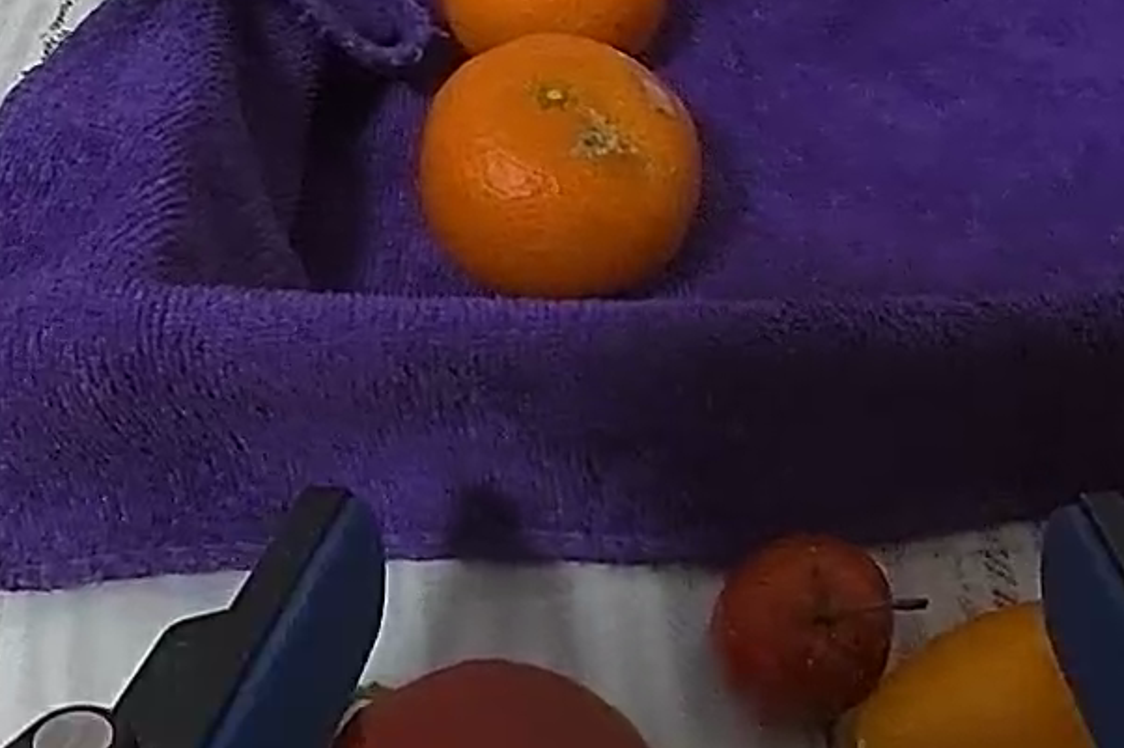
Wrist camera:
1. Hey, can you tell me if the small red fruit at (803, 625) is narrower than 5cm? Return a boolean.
True
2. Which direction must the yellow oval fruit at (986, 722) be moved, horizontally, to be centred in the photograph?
Left.
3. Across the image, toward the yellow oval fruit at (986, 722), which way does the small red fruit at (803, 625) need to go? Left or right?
Right.
